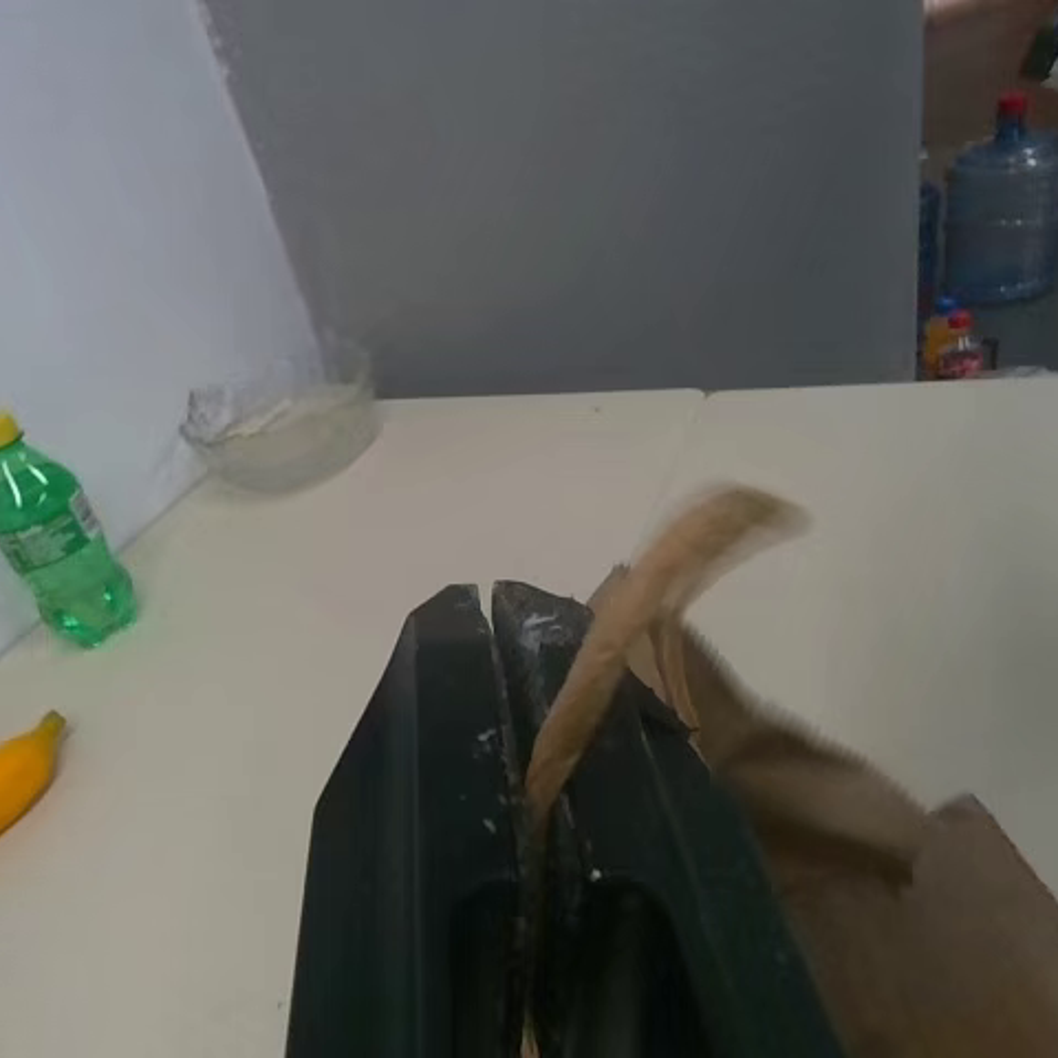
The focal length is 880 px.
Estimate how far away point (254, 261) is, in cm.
81.7
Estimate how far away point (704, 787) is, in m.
0.063
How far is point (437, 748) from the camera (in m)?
0.064
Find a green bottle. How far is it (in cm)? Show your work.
Pixel: (38, 516)
Edge pixels: (1, 550), (86, 504)
Size in pixels = √((86 - 1)² + (550 - 504)²) = 97 px
True size ≈ 6.0 cm
Depth = focal length × true size / size in pixels = 880 × 6.0 / 97 = 54.4 cm
